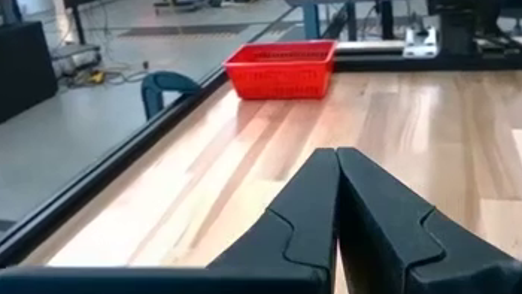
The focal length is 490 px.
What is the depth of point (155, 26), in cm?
535.4
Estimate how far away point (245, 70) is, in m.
0.669
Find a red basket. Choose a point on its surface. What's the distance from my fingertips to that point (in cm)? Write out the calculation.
Where the fingertips would meet: at (340, 172), depth ≈ 11.0 cm
Red basket: at (278, 70), depth ≈ 66.2 cm
Ahead = object depth - fingertip depth = 66.2 - 11.0 = 55.2 cm
Right of the fingertips ≈ -3.4 cm
Down from the fingertips ≈ -4.2 cm
Total distance = √(ahead² + right² + down²) = √(55.2² + (-3.4)² + (-4.2)²) = 55.5 cm
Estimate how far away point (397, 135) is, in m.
0.544
